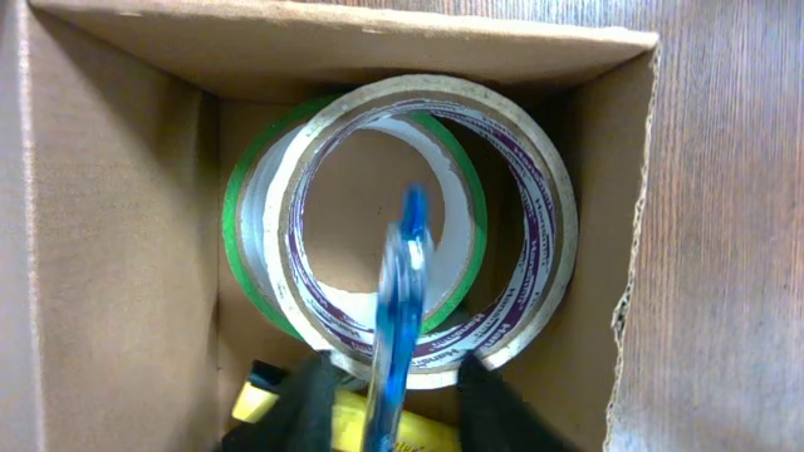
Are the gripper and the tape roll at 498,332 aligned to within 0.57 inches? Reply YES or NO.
NO
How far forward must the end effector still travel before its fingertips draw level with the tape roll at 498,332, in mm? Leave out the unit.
27
